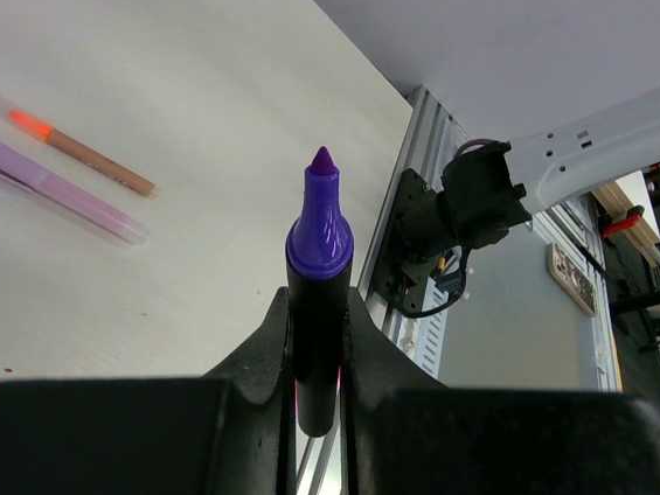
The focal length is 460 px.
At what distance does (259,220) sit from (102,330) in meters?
0.165

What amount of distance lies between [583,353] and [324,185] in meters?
0.811

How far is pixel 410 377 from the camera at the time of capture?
0.079m

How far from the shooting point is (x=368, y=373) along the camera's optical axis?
3.19 inches

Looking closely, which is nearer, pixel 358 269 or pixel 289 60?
pixel 358 269

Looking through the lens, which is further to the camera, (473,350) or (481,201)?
(473,350)

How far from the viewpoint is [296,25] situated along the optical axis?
56.0cm

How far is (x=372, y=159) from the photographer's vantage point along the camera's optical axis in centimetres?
56.3

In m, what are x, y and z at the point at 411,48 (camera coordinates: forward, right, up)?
(0.685, 0.123, 0.301)

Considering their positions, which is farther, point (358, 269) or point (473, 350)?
point (473, 350)

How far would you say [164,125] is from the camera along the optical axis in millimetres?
377

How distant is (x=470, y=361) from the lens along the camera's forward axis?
542 mm

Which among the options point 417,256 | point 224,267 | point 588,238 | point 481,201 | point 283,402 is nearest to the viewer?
point 283,402

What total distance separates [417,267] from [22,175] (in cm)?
37.9

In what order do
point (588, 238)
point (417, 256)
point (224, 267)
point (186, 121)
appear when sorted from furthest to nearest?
point (588, 238) → point (417, 256) → point (186, 121) → point (224, 267)

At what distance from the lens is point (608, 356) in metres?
0.823

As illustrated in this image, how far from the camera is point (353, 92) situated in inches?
23.26

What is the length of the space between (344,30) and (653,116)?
0.462m

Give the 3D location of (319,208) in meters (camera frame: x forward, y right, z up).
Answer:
(0.100, -0.002, 0.009)

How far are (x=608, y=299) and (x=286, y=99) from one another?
806 mm

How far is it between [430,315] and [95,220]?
1.188 ft

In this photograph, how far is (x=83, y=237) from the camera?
303 mm

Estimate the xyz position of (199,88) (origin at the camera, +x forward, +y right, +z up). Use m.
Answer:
(0.418, -0.121, 0.148)
